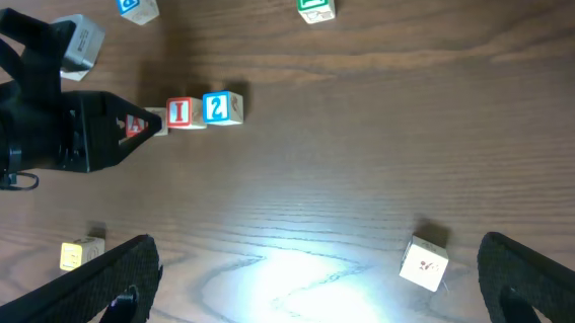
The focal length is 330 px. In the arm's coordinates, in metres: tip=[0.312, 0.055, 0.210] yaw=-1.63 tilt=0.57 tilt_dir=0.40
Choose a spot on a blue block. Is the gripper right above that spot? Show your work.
Blue block: pixel (137, 3)
Spot straight below the gripper: (379, 194)
Error right in the picture ≈ -0.254 m
Error up in the picture ≈ 0.202 m
Picture right, in the arm's axes = (cos(yaw), sin(yaw)) = (cos(-1.63), sin(-1.63)) = (-0.059, -0.998)
Picture up, in the arm's axes = (-sin(yaw), cos(yaw)) = (0.998, -0.059)
Move = error right · picture right + error up · picture up = -0.254 · (-0.059, -0.998) + 0.202 · (0.998, -0.059) = (0.217, 0.242) m
Target = tip + move = (0.312, 0.055) + (0.217, 0.242) = (0.529, 0.297) m
Length of the move = √(0.217² + 0.242²) = 0.325 m
Lined up (within 0.02 m)? 0.325 ≥ 0.02, so no
